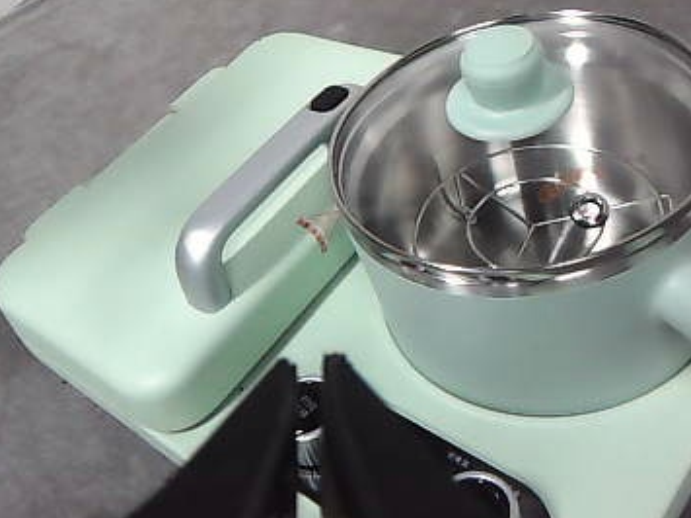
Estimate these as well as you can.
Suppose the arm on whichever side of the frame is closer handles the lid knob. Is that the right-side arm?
Yes
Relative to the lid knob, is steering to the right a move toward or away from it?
Toward
